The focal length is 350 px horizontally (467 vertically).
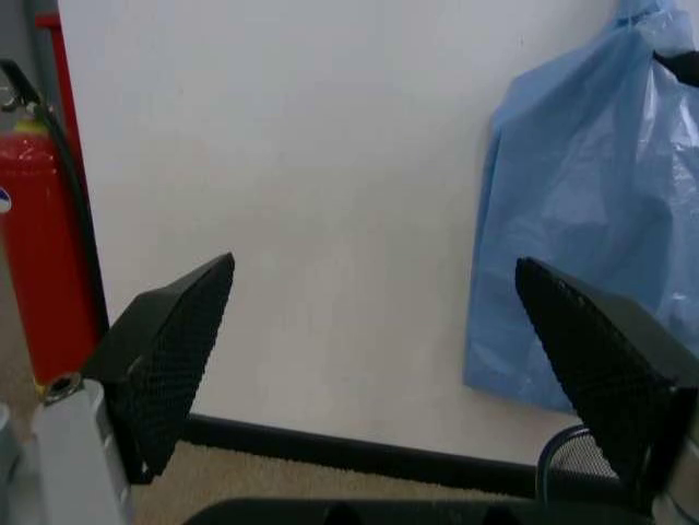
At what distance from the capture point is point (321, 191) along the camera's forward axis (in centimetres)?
53.9

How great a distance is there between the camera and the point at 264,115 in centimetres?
52.1

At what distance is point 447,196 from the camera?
51.9 centimetres

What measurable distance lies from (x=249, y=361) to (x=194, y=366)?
55.8cm

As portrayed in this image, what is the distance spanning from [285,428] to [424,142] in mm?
448

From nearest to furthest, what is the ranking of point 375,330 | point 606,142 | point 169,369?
point 169,369 → point 606,142 → point 375,330

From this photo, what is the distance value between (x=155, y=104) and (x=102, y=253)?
233 mm

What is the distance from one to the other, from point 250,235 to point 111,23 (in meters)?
0.303

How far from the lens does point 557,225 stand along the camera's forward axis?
48.3cm

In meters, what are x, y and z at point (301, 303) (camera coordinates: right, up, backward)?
(-0.075, -0.048, -0.589)

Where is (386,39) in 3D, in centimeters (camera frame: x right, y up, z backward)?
(5.2, 22.7, -47.8)

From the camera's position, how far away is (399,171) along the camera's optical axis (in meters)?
0.519

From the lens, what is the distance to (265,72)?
0.506m

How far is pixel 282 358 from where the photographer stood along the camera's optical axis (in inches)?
24.45

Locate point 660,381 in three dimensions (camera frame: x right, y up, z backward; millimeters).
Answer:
(64, -18, -72)

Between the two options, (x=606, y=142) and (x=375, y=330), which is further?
(x=375, y=330)

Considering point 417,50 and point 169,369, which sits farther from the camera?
point 417,50

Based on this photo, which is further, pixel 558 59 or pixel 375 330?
pixel 375 330

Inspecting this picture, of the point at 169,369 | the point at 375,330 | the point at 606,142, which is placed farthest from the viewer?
the point at 375,330

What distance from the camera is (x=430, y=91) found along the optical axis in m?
0.487

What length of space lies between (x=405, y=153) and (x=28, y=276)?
2.160 feet

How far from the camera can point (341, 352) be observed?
23.75 inches

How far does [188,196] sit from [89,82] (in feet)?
0.636
